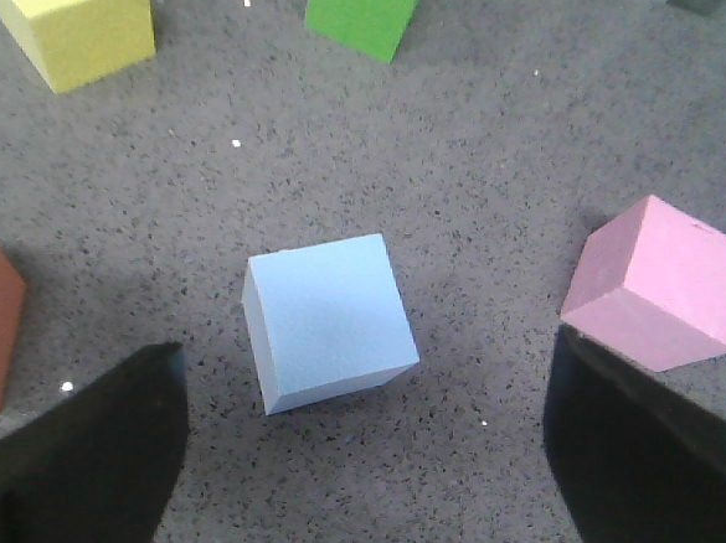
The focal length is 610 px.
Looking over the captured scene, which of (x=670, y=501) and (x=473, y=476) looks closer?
(x=670, y=501)

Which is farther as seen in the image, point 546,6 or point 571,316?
point 546,6

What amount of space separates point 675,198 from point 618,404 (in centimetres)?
35.6

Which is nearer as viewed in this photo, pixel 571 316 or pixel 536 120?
pixel 571 316

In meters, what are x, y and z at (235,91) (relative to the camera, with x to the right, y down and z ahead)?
(-0.075, -0.105, 0.351)

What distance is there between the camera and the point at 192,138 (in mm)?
335

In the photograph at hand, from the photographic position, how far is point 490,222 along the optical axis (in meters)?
0.36

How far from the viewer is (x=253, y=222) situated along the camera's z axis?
1.066 ft

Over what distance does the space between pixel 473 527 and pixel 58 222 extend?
0.25 meters

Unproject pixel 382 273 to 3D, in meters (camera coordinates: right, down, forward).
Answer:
(0.009, 0.001, 0.265)

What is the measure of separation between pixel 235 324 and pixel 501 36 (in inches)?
10.65

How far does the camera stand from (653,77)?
0.43m

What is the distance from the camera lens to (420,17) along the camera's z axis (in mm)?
405

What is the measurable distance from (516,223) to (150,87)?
8.87 inches

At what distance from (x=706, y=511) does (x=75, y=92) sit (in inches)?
13.69

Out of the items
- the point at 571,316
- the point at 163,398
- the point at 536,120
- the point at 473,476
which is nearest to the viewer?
the point at 163,398

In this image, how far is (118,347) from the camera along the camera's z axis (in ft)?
0.95

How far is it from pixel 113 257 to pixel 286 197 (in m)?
0.09

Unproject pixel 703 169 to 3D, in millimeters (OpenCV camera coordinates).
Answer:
(229, -69, 409)

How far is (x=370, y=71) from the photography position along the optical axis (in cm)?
37.9

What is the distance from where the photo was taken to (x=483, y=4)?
16.61 inches

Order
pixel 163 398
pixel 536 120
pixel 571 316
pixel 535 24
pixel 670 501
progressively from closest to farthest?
1. pixel 670 501
2. pixel 163 398
3. pixel 571 316
4. pixel 536 120
5. pixel 535 24

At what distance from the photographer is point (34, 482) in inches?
2.66
